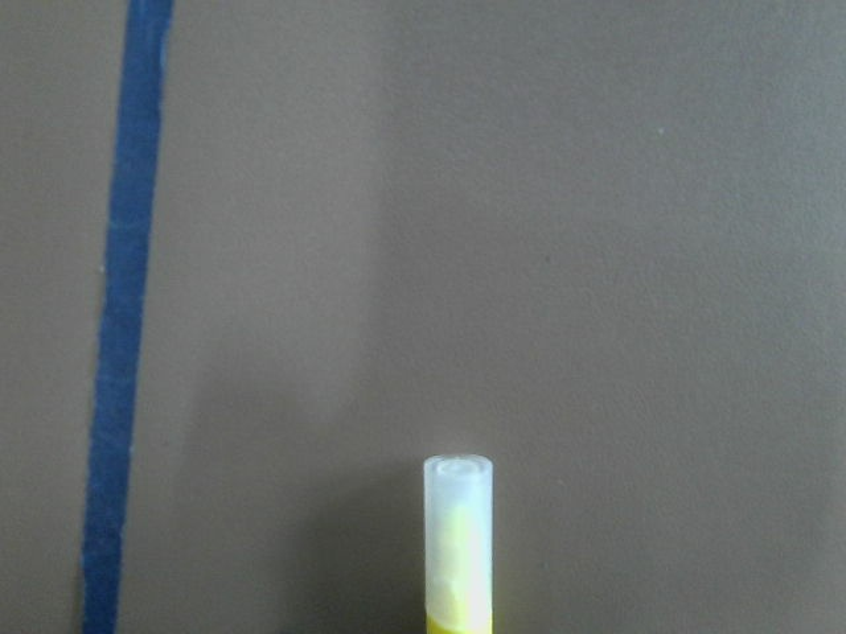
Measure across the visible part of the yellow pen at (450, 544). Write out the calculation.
Actual size ≈ 1.5 cm
Opposite edges: (426, 544), (491, 544)
Apparent size = 491 - 426 = 65 px
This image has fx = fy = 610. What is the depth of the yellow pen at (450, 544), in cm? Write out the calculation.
Depth = focal length * actual size / apparent size = 610 * 1.5 / 65 = 14.1 cm
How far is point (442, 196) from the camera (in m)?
0.141
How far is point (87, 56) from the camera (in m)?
0.137
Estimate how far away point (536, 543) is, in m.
0.151
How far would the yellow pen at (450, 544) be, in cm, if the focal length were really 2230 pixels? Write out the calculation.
Depth = focal length * actual size / apparent size = 2230 * 1.5 / 65 = 51.5 cm
